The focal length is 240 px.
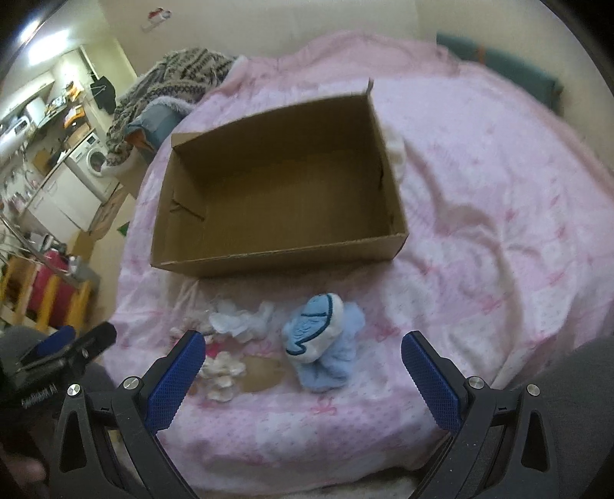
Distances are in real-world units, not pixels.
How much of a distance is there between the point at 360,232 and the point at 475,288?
6.17 inches

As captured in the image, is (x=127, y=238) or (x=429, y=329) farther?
(x=127, y=238)

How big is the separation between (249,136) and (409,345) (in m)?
0.312

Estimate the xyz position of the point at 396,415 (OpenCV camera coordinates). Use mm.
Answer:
(78, 128, 161)

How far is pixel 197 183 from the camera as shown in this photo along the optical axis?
1.115 ft

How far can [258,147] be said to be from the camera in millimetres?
311

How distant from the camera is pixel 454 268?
0.761 feet

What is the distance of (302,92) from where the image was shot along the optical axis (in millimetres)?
724

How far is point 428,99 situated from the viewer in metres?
0.480

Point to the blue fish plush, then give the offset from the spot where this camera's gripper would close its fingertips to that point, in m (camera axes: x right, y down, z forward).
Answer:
(320, 341), offset (0.011, 0.022, 0.049)

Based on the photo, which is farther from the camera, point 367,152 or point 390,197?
point 367,152

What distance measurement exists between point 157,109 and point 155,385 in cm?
77.1

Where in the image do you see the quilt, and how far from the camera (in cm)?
[479, 230], 24.8 cm

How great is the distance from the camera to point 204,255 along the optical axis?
34.2cm

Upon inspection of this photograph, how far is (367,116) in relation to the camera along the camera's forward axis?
0.248 metres

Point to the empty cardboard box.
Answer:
(276, 264)

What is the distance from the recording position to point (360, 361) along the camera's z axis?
0.206 m

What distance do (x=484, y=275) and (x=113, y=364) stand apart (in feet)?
1.793

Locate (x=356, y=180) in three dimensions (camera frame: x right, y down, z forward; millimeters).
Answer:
(71, -118, 306)

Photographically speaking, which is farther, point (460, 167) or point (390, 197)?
point (460, 167)
